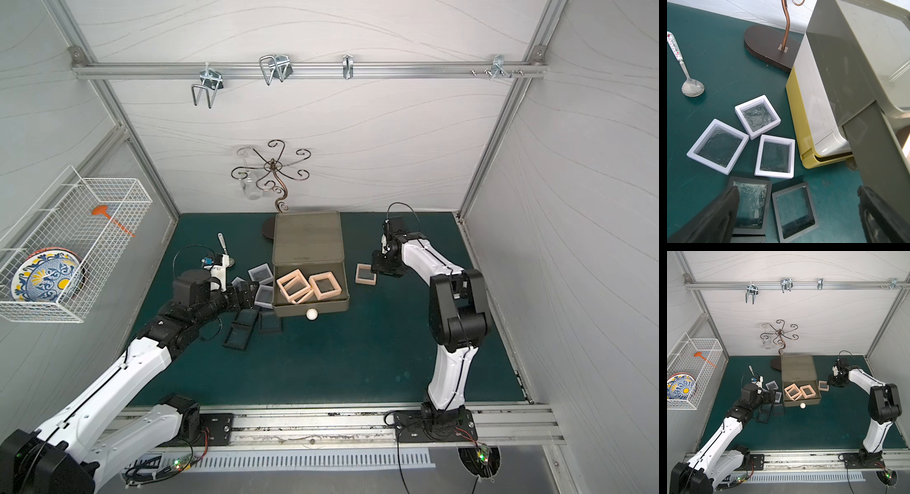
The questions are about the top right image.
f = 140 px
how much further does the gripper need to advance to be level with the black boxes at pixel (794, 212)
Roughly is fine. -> Looks like 8 centimeters.
